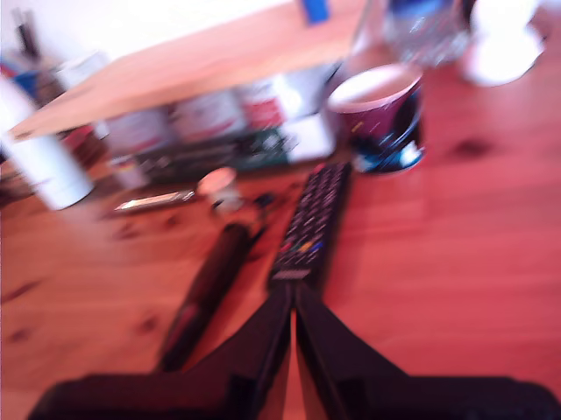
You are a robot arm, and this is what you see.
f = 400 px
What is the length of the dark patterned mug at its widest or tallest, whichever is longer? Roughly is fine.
108 millimeters
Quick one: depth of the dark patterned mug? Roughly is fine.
356 millimeters
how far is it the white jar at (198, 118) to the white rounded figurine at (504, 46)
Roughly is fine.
369 millimeters
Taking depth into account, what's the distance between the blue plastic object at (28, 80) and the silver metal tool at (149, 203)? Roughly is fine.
480 millimeters
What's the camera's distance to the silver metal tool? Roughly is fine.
514 millimeters
